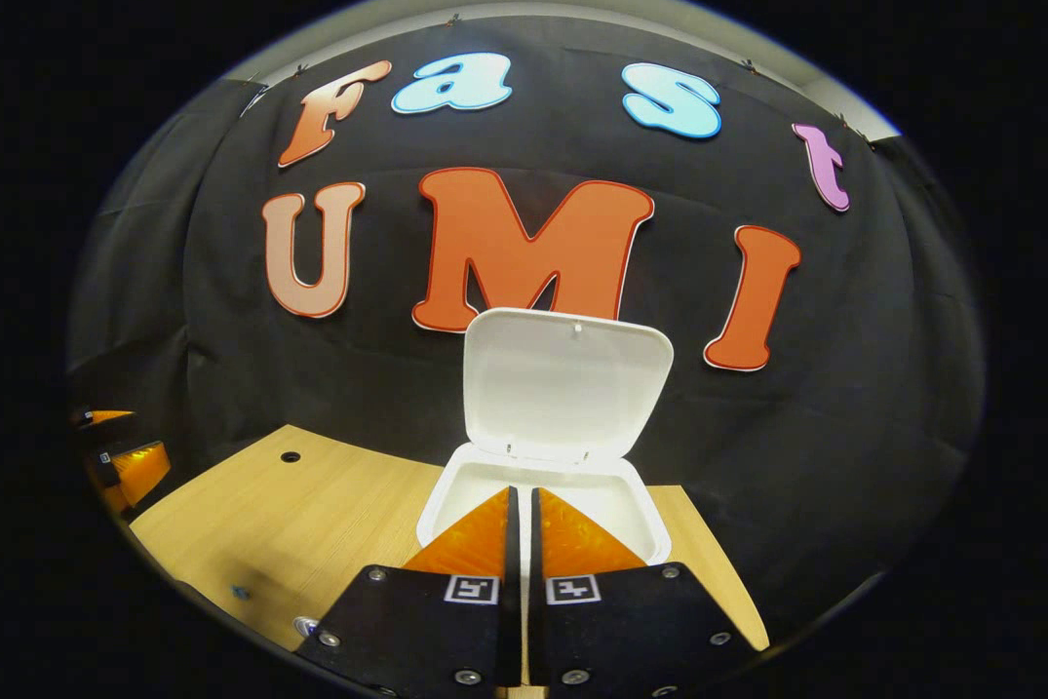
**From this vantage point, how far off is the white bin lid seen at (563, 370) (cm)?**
about 28.1 centimetres

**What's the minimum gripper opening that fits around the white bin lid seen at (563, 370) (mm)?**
about 189 millimetres

